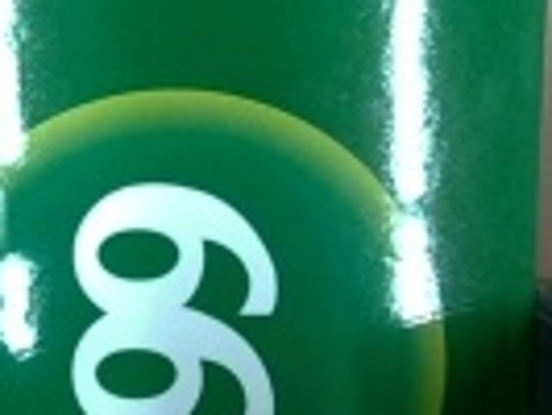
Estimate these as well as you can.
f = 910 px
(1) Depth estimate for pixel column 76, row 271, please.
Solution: 7.9 cm.
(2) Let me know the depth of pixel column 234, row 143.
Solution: 8.1 cm.
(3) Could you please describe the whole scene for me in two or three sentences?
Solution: A shiny green surface fills nearly the whole view, with bright white glare running down it in streaks near the left and right sides. It carries a yellow-green curved outline around pale, rounded lettering or numerals that are partly cut off at the bottom. A narrow strip of darker background shows at the right edge.
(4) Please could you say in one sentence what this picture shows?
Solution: The picture shows a close-up of a glossy green object with pale, rounded printed characters inside a curved outline.
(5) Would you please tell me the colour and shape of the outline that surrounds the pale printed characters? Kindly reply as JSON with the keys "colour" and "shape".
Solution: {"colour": "yellow-green", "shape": "curved arc"}
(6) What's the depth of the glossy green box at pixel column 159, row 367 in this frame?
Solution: 8.0 cm.
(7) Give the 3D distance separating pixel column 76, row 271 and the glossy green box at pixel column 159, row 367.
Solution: 1.1 cm.
